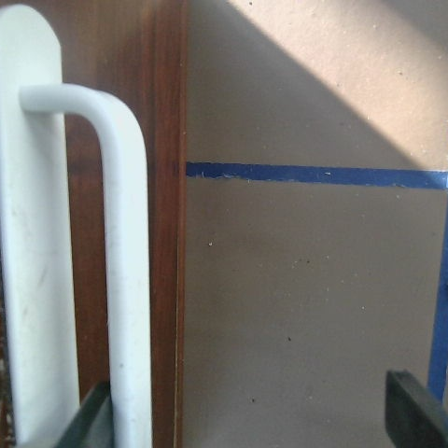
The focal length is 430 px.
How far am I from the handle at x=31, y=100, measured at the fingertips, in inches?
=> 4.7 inches
